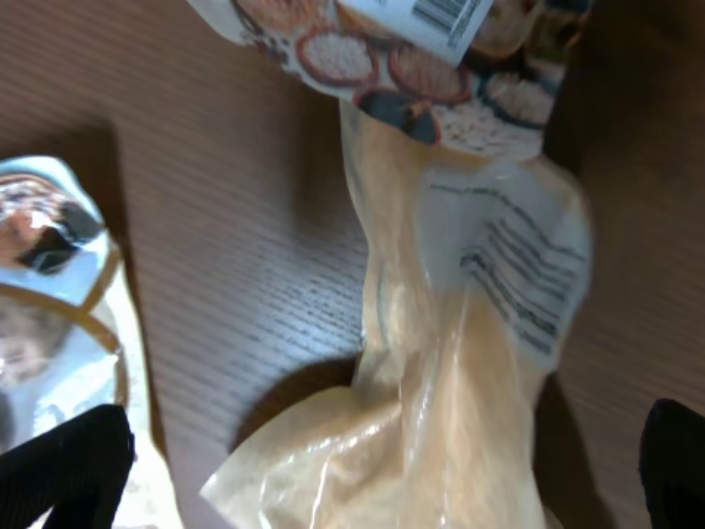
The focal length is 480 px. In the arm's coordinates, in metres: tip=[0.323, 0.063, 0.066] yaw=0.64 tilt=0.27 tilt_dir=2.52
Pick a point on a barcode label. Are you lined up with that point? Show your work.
Barcode label: at (438, 22)
Going straight down, the gripper lands at: (370, 323)
Offset right in the image: about 0.018 m
Offset up in the image: about 0.089 m
Image right, in the arm's axes = (cos(yaw), sin(yaw)) = (cos(0.64), sin(0.64)) = (0.802, 0.597)
Image up, in the arm's axes = (-sin(yaw), cos(yaw)) = (-0.597, 0.802)
Move = offset right * image right + offset up * image up = 0.018 * (0.802, 0.597) + 0.089 * (-0.597, 0.802) = (-0.039, 0.082) m
New position = tip + move = (0.323, 0.063) + (-0.039, 0.082) = (0.284, 0.145) m
Length of the move = sqrt((-0.039)^2 + 0.082^2) = 0.091 m
Lined up (within 0.02 m)? 0.091 >= 0.02, so no
